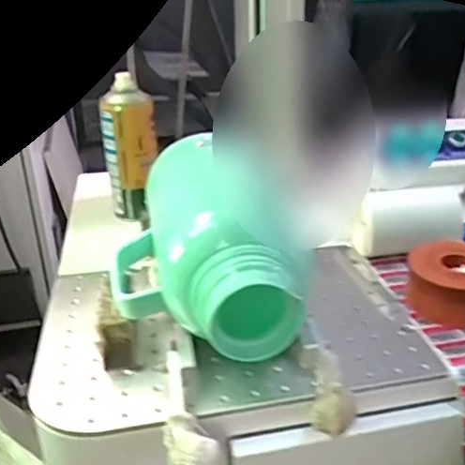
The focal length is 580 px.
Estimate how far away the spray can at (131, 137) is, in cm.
77.5
